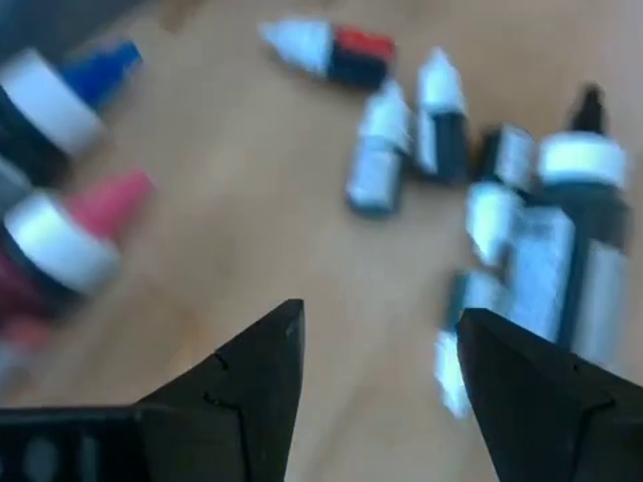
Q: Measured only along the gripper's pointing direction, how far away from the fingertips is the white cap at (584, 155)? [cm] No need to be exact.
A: 5
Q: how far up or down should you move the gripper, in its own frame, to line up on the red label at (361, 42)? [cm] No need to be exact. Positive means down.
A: -7
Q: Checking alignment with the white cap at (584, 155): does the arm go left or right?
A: right
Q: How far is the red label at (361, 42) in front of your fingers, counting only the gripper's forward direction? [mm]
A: 74
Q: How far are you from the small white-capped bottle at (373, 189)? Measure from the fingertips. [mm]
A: 54
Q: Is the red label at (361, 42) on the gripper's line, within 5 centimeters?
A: no
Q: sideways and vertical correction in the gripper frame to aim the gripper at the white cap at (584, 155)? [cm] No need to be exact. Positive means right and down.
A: (7, -3)
